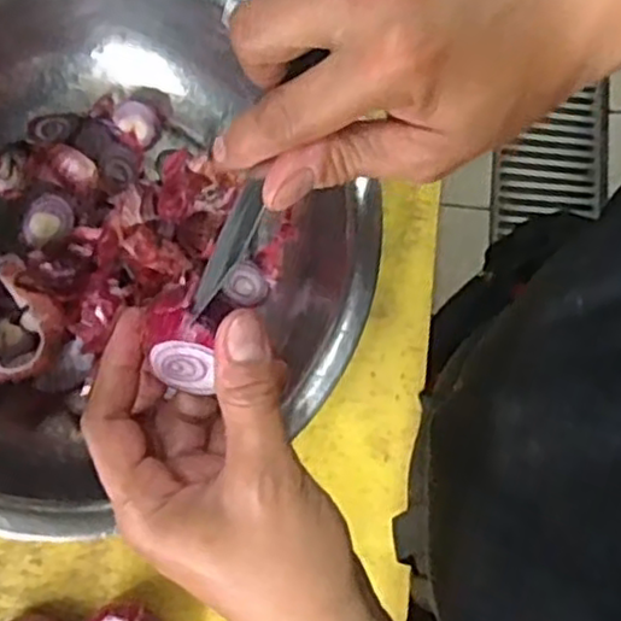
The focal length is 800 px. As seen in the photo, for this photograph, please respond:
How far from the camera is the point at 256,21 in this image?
25.4 centimetres

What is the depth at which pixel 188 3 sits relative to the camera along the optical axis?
46.8 cm

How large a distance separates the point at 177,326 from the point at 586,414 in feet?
0.485

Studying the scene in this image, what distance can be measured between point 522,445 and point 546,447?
0.011 meters

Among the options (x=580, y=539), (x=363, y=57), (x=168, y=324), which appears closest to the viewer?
(x=363, y=57)

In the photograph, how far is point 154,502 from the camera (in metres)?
0.294

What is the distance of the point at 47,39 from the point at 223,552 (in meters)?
0.355

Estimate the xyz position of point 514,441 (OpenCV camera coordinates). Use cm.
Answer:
(7.5, 4.8, 30.5)

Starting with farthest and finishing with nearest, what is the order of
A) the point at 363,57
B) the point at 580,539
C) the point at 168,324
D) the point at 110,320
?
the point at 110,320
the point at 168,324
the point at 580,539
the point at 363,57

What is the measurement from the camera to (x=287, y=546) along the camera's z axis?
0.921 ft

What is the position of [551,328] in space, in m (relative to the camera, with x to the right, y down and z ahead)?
(0.095, 0.007, 0.325)

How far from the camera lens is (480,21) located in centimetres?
24.5

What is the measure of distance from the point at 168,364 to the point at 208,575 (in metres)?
0.078

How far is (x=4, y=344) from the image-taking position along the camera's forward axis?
490mm

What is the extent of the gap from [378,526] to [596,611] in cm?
25.2

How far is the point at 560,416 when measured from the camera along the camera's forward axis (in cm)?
29.4

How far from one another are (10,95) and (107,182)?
8.6 cm

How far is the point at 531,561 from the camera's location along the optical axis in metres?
0.275

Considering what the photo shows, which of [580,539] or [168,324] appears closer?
[580,539]

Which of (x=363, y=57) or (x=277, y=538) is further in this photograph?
(x=277, y=538)

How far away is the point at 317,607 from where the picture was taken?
0.281 m

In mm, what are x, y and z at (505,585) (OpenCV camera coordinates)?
(66, 93, 281)
